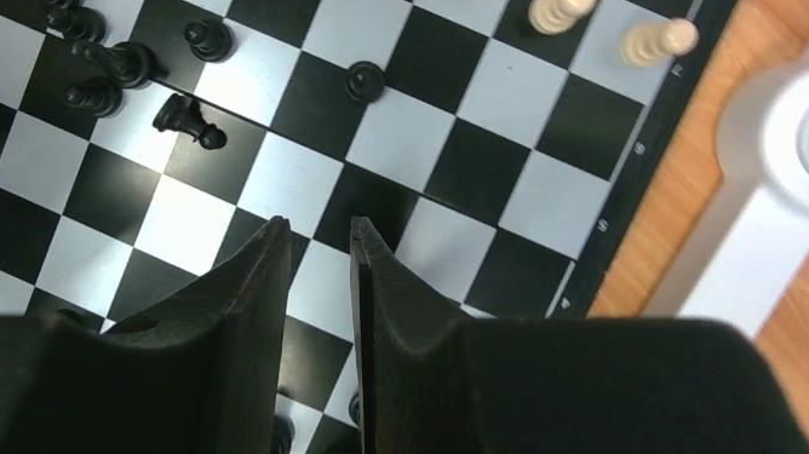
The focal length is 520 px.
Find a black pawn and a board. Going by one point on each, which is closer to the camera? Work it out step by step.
Black pawn: at (207, 35), depth ≈ 18.1 cm
Board: at (64, 211), depth ≈ 20.6 cm
Depths: 18.1 < 20.6
Closer: black pawn
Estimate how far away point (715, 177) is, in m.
0.208
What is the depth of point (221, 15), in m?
0.198
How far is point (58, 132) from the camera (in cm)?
20.4
